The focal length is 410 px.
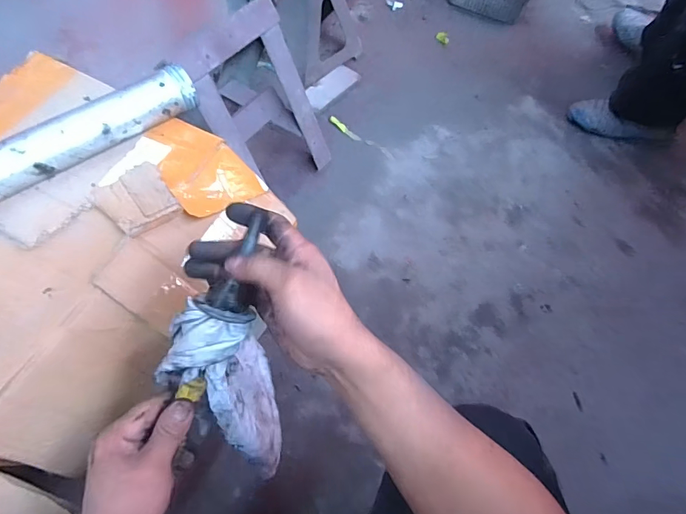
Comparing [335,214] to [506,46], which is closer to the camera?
[335,214]

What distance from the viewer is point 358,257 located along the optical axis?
2.865 feet

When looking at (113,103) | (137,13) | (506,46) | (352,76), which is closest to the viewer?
(113,103)

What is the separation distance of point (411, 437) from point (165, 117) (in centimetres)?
46.6

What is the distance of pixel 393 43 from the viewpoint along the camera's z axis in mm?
1231

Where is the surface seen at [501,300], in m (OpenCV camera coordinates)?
(0.325, 0.090, 0.846)

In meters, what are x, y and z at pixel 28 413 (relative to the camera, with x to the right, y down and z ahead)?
(-0.303, 0.150, 0.397)

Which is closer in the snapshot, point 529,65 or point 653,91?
point 653,91

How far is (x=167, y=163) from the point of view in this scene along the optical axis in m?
0.509

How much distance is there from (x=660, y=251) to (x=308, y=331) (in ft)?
3.164

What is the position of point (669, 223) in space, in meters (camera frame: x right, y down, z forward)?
(0.751, -0.076, 0.949)

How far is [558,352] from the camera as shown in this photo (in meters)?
0.803

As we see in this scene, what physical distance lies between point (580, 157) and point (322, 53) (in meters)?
0.739

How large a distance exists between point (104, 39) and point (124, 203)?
46.4 cm

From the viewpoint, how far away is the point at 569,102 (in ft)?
3.655

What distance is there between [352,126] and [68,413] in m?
0.846

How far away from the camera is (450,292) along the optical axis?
0.857m

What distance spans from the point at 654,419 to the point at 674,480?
10.6 centimetres

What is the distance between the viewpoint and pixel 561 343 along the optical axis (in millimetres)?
808

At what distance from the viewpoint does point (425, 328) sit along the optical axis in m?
0.814

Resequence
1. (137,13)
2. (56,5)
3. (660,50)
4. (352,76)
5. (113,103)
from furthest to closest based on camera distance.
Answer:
(352,76) > (660,50) > (137,13) > (56,5) > (113,103)

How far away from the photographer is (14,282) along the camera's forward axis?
1.422ft

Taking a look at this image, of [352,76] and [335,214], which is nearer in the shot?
[335,214]
